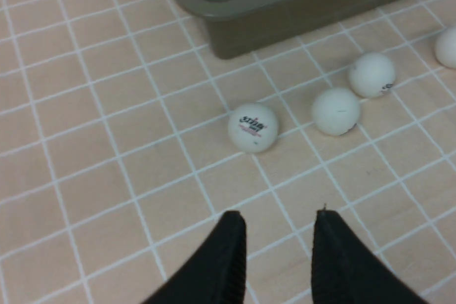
Teleop here, how wide is the ball located at x=336, y=109 so I can set the jaws? Report lengths in centimetres. Roughly is fine. Leave out the unit.
4

